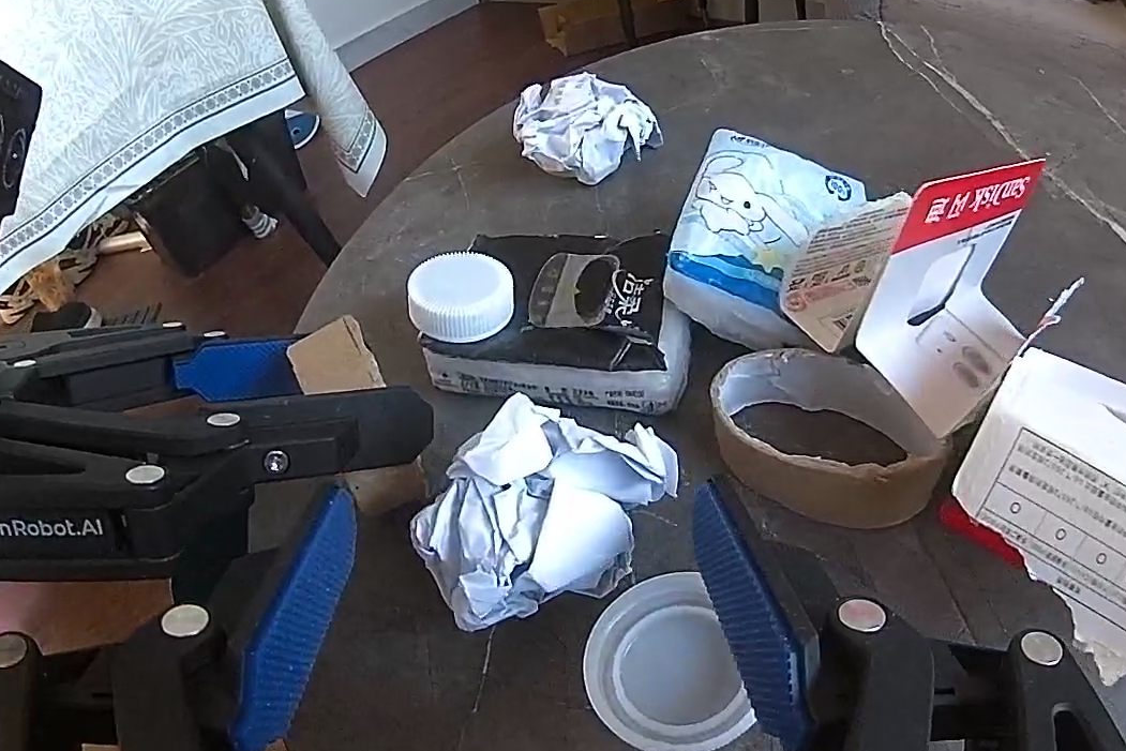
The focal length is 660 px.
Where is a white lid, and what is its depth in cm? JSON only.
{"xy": [460, 296], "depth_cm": 18.4}
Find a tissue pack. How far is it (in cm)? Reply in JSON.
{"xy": [757, 199], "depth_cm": 18.2}
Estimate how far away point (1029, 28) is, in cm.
69.2
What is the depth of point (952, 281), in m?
0.15
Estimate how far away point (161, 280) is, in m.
1.36
